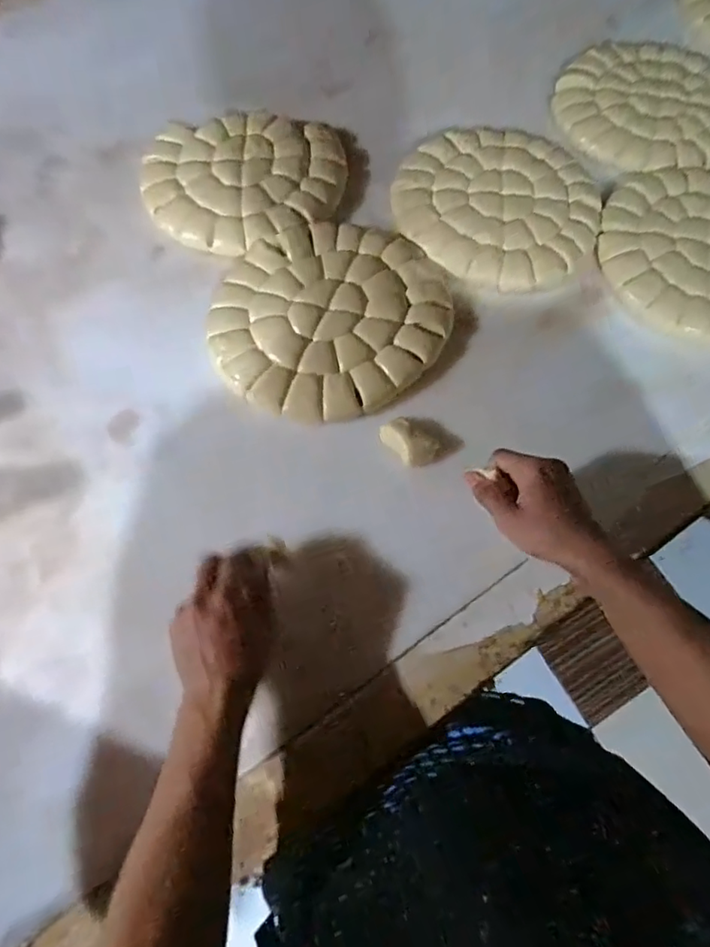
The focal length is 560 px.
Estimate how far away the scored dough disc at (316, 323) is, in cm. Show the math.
Endpoints: (207, 321), (455, 321)
Physical span ~ 28.5 cm
Span in pixels = 455 - 207 = 248 px
Distance = focal length * physical span / span in pixels = 560 * 28.5 / 248 = 64.4 cm
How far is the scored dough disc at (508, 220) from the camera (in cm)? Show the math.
Endpoints: (391, 207), (602, 207)
Physical span ~ 26.6 cm
Span in pixels = 602 - 391 = 211 px
Distance = focal length * physical span / span in pixels = 560 * 26.6 / 211 = 70.6 cm
